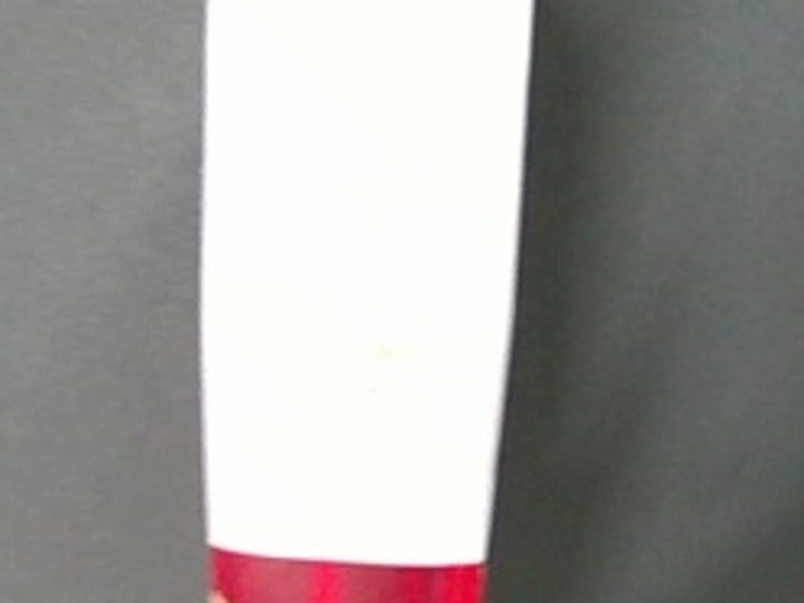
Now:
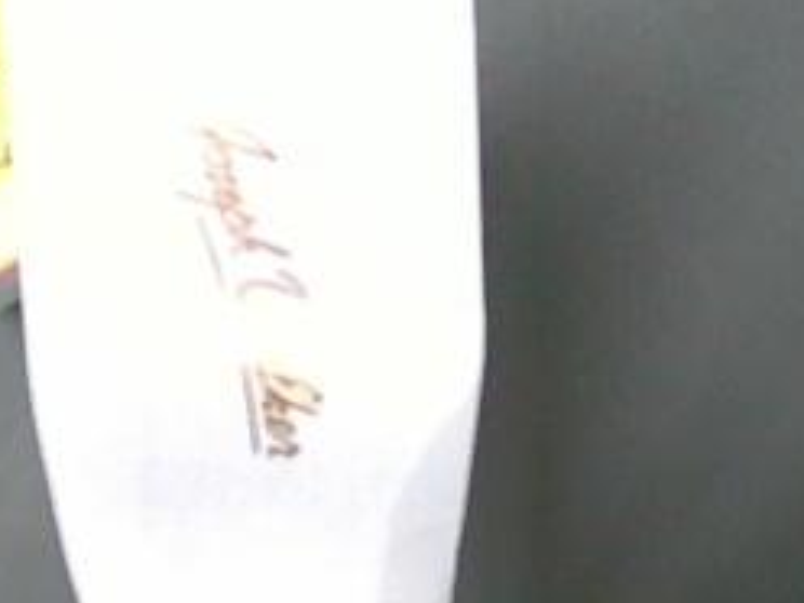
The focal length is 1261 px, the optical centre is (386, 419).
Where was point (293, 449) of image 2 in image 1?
moved
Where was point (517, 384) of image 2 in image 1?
out of view
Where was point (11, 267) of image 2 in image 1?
out of view
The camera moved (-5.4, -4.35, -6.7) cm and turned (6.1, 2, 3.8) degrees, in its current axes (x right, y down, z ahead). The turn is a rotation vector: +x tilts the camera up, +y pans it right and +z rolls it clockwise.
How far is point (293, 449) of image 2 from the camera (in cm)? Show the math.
In image 1: it moved, so can't triangulate
Depth by eye ≈ 11.4 cm
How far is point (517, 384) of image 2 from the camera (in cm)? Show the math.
In image 1: out of view, so can't triangulate
Depth by eye ≈ 30.7 cm
